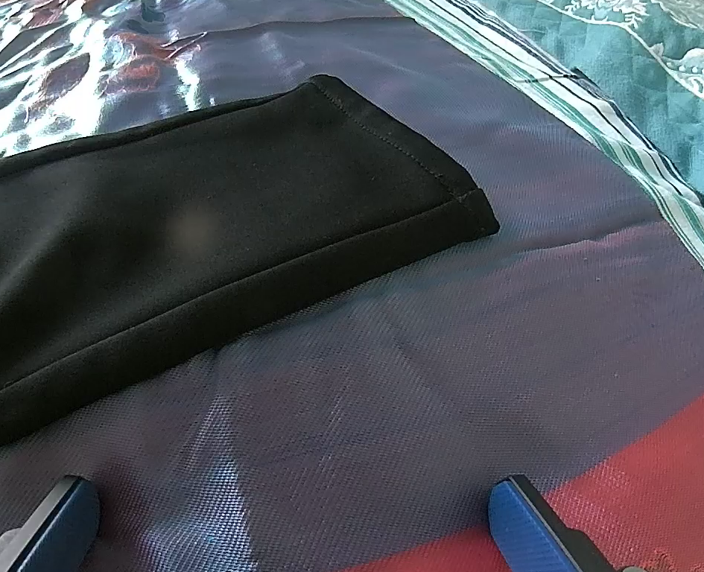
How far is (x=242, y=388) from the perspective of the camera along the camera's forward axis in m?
0.109

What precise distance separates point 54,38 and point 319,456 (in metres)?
0.386

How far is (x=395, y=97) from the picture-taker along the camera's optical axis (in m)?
0.221

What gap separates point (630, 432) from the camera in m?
0.115

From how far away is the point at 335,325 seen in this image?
12.5cm

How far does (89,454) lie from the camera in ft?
0.313

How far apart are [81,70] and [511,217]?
261 mm

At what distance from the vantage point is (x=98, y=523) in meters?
0.085

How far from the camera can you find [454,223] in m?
0.156

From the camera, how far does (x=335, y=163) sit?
17.3 cm

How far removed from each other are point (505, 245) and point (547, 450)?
2.97 inches

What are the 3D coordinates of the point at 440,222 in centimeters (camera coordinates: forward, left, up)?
(15.4, -3.1, 2.2)

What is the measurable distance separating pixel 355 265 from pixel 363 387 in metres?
0.042

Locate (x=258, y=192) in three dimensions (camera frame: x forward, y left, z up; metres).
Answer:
(0.157, 0.032, 0.034)

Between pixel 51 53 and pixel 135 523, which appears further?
pixel 51 53

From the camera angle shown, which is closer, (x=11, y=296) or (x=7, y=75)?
(x=11, y=296)

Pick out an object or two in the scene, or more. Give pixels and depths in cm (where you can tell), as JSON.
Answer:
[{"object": "hem", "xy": [404, 156], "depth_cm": 18.0}, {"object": "teal quilted blanket", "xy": [694, 83]}, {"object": "pant legs", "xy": [24, 282], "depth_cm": 11.9}]

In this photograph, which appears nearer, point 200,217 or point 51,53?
point 200,217
